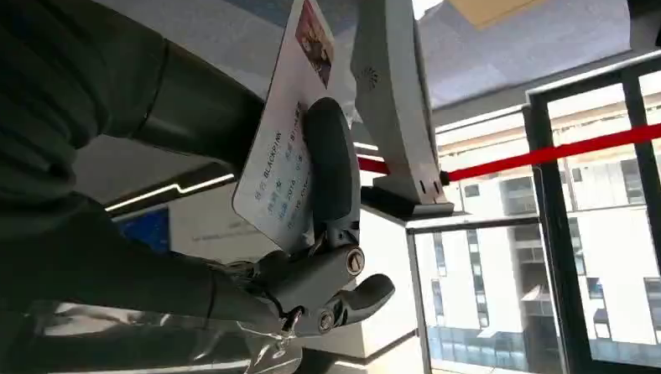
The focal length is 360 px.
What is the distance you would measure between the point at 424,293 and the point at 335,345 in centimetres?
121.0

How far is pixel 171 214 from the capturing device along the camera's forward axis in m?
4.51

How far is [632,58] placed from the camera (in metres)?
2.69

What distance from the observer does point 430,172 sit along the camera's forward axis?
4.315 ft

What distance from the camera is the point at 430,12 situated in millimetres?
1887

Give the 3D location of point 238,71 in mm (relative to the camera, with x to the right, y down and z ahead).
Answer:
(-564, -708, 2231)

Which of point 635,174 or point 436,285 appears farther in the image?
point 436,285

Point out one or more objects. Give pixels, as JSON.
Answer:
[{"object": "white printed card", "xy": [284, 153]}]

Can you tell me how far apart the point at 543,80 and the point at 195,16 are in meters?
2.72

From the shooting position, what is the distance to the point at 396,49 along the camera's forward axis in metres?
1.31

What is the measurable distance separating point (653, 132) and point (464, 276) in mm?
2734

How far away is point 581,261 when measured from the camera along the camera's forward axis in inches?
115.05

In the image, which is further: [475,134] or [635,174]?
[475,134]

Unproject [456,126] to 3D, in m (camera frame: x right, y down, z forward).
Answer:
(1.187, -0.572, 3.428)

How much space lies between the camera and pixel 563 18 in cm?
206.7

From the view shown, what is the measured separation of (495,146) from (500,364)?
2095 mm

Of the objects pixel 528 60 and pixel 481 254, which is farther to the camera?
pixel 481 254

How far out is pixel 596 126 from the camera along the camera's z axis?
306.6 cm
